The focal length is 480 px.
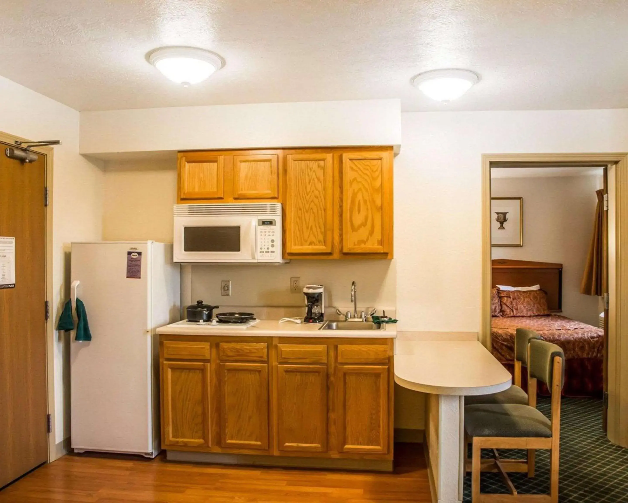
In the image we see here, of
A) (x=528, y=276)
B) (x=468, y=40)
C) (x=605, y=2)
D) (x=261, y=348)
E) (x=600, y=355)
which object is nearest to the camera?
(x=605, y=2)

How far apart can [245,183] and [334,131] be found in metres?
0.71

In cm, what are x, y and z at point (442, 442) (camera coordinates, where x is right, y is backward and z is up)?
(63, -236, -94)

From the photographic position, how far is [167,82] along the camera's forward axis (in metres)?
2.91

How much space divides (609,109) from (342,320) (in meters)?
2.42

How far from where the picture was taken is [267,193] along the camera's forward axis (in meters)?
3.32

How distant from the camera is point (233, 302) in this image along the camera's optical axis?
144 inches

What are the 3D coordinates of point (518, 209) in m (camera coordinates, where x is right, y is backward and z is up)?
(2.70, -6.33, 0.55)

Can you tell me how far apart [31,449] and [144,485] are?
794mm

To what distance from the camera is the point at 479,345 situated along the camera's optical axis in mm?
3271

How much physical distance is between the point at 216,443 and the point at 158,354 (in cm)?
71

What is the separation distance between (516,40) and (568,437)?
9.28ft

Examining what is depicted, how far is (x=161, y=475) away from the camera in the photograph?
3.01m

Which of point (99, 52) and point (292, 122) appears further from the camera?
point (292, 122)

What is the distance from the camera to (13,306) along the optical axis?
288 centimetres

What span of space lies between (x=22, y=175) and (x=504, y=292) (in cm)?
523

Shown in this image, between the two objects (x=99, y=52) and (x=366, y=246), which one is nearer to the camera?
(x=99, y=52)

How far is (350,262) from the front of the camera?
3.57m

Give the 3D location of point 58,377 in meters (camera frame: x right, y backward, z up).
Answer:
(-1.74, -3.27, -0.86)

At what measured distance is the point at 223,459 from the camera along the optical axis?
10.5ft

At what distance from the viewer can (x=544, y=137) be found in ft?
11.3

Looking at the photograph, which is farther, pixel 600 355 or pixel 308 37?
pixel 600 355

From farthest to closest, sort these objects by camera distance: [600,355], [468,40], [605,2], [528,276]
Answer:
1. [528,276]
2. [600,355]
3. [468,40]
4. [605,2]
